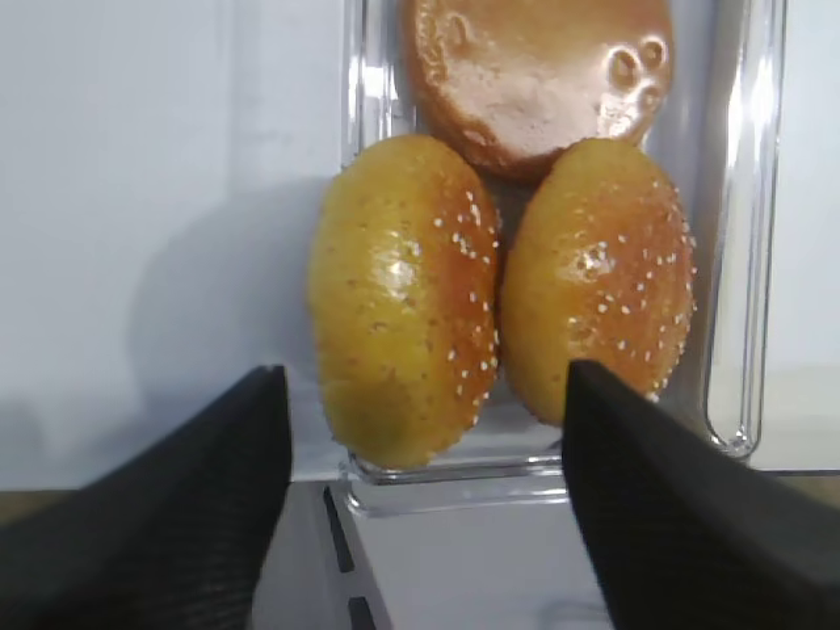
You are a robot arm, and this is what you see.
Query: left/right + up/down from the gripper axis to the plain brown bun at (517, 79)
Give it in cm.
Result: 3.2 cm to the right and 5.6 cm up
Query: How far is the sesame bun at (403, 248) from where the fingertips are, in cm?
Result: Around 4.5 cm
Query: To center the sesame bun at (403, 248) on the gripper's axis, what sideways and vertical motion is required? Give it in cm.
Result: 0.5 cm to the left and 2.5 cm up
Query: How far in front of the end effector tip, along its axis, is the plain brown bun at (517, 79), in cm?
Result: Around 12.0 cm
